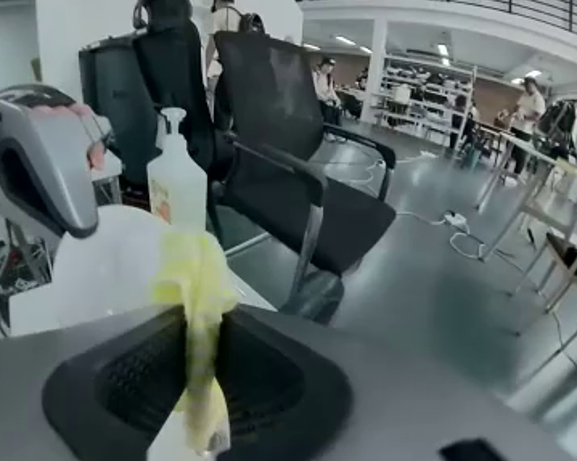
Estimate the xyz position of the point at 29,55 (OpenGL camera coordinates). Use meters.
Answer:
(-3.316, 2.291, -1.451)

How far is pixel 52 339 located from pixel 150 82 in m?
1.144

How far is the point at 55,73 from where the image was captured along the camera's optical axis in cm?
88.1

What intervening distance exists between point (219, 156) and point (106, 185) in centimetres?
49.8

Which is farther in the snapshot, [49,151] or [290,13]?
[290,13]

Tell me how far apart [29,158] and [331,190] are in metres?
0.935

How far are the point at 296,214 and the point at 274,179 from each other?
233mm

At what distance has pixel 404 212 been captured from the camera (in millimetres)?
1986

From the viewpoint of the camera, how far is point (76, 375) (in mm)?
48

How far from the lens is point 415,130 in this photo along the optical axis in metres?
4.690

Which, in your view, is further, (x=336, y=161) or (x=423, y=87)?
(x=423, y=87)

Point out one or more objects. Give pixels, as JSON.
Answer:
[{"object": "thin white plate", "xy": [81, 275]}]

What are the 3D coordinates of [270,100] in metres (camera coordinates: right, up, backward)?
(-0.041, 0.443, -0.766)

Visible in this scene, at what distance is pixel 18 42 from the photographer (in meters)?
1.241

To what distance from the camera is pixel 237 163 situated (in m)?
0.782

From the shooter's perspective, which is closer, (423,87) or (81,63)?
(81,63)

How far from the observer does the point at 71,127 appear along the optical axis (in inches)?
4.07

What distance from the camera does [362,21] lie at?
4.120 m
